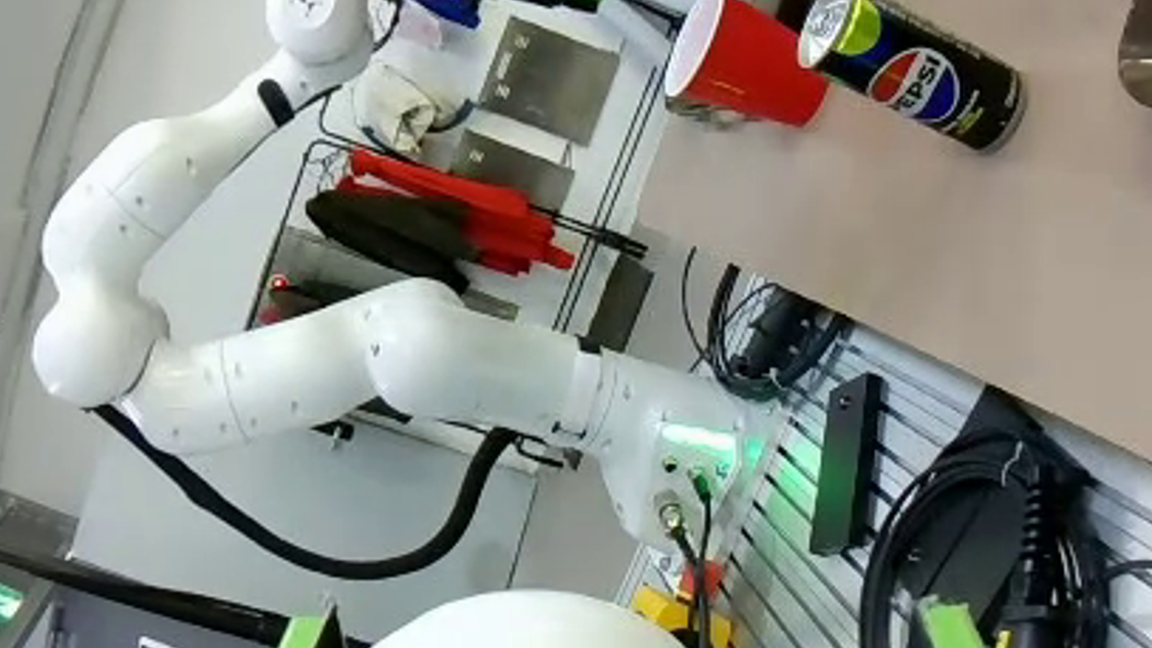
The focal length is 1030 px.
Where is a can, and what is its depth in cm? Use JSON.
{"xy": [876, 46], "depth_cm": 47.9}
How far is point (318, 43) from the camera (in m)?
0.913
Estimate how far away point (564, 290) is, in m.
4.928
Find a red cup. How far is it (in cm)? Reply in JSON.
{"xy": [731, 60], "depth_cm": 77.1}
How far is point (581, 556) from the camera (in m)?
4.027
